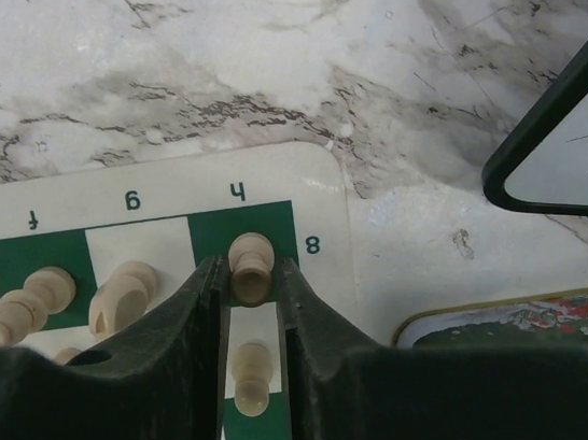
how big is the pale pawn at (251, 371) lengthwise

The actual length of the pale pawn at (251, 371) is close to 2.6 cm.

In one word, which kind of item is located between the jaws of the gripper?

Rook

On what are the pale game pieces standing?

The pale game pieces are standing on a green and white board.

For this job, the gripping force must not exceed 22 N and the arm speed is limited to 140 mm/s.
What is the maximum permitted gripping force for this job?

The maximum permitted gripping force is 22 N.

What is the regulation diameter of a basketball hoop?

A regulation basketball hoop has an inside diameter of about 45 centimetres, or 18 inches.

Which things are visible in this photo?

Pale chess pieces, a green and white chessboard, a marbled surface, a dark gripper, a dark-green-edged object and part of a patterned item are visible.

